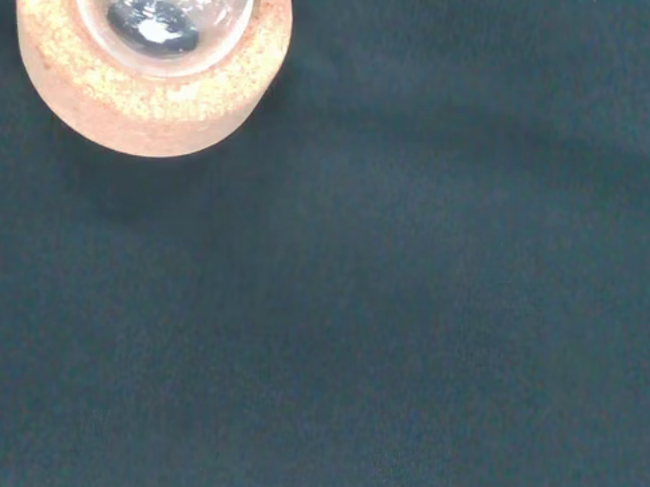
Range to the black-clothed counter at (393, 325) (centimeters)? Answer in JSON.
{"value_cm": 26.3}
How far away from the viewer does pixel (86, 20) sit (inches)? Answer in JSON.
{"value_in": 8.6}
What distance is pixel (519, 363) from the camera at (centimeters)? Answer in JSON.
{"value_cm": 27.5}
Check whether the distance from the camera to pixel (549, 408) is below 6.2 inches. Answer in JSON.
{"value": false}
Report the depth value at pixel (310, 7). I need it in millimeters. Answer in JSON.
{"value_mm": 279}
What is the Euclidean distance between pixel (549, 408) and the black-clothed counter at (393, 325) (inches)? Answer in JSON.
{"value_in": 2.3}
